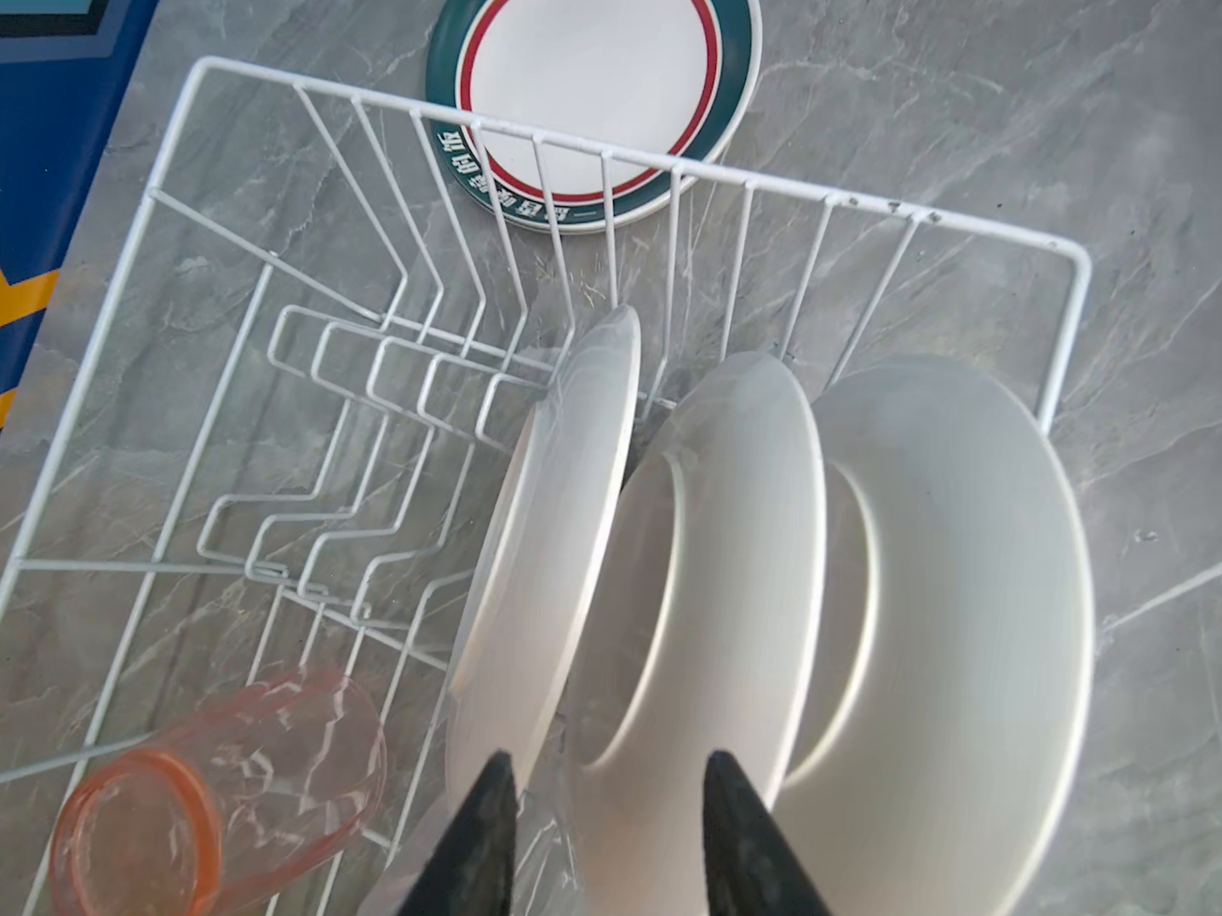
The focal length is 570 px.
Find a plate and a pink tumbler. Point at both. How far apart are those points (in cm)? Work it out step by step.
Plate: pixel (599, 49), depth ≈ 31.8 cm
Pink tumbler: pixel (236, 801), depth ≈ 20.3 cm
Offset across the image ≈ 35.0 cm
Depth offset = 31.8 − 20.3 = 11.5 cm
Distance = √(offset across the image² + depth offset²) = √(35.0² + 11.5²) = 36.8 cm
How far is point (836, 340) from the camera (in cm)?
28.7
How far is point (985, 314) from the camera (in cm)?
27.7
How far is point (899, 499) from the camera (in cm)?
14.7
